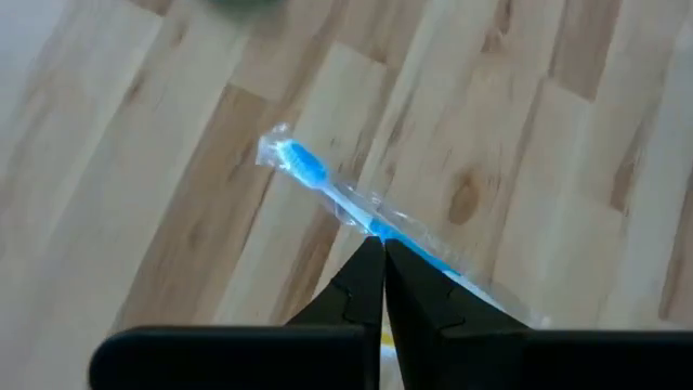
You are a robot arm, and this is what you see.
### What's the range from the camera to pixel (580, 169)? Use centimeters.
approx. 23.3 cm

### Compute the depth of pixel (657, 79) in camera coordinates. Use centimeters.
approx. 25.3 cm

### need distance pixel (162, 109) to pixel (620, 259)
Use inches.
approx. 11.8 in

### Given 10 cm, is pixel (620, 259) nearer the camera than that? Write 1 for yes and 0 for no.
0

